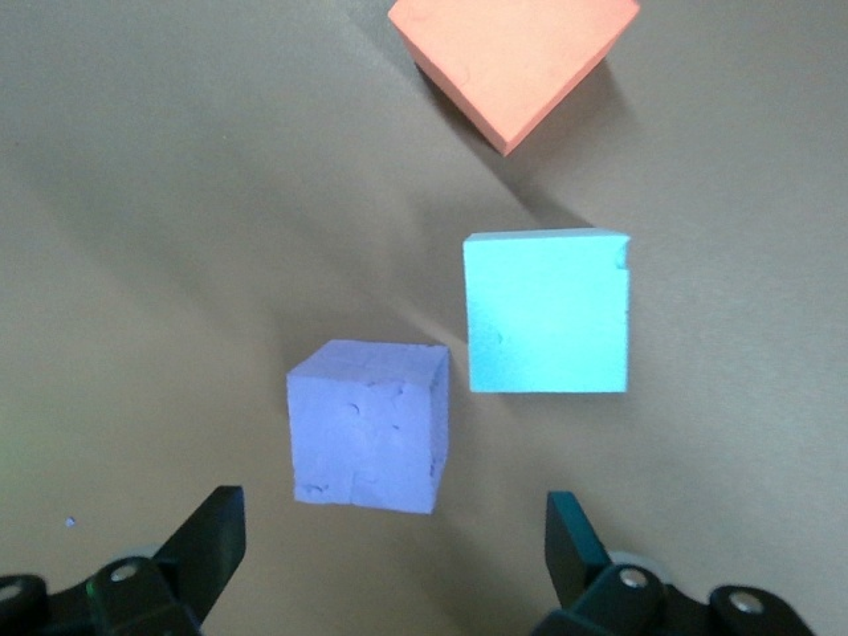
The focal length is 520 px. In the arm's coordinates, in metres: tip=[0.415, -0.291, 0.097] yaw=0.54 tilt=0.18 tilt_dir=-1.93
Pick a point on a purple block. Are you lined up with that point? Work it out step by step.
Purple block: pixel (369, 424)
Where the gripper would land: (419, 450)
Gap right in the picture ≈ -0.021 m
Gap up in the picture ≈ 0.011 m
Picture right, in the arm's axes = (cos(yaw), sin(yaw)) = (cos(0.54), sin(0.54)) = (0.858, 0.514)
Picture up, in the arm's axes = (-sin(yaw), cos(yaw)) = (-0.514, 0.858)
Move = gap right × picture right + gap up × picture up = -0.021 × (0.858, 0.514) + 0.011 × (-0.514, 0.858) = (-0.024, -0.001) m
Goal = tip + move = (0.415, -0.291) + (-0.024, -0.001) = (0.391, -0.292) m
Length of the move = √((-0.024)² + (-0.001)²) = 0.024 m
Lined up (within 0.02 m)? 0.024 ≥ 0.02, so no
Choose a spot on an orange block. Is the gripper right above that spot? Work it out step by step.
Orange block: pixel (510, 60)
Where the gripper would land: (419, 450)
Gap right in the picture ≈ 0.035 m
Gap up in the picture ≈ 0.147 m
Picture right, in the arm's axes = (cos(yaw), sin(yaw)) = (cos(0.54), sin(0.54)) = (0.858, 0.514)
Picture up, in the arm's axes = (-sin(yaw), cos(yaw)) = (-0.514, 0.858)
Move = gap right × picture right + gap up × picture up = 0.035 × (0.858, 0.514) + 0.147 × (-0.514, 0.858) = (-0.046, 0.144) m
Goal = tip + move = (0.415, -0.291) + (-0.046, 0.144) = (0.369, -0.147) m
Length of the move = √((-0.046)² + 0.144²) = 0.151 m
Lined up (within 0.02 m)? 0.151 ≥ 0.02, so no
